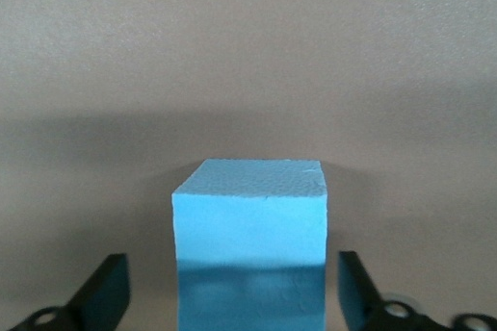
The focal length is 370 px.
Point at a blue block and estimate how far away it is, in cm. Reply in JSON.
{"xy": [249, 265], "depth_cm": 13.1}
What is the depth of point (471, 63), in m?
0.17
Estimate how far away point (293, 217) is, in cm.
12.8
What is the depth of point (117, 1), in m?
0.18
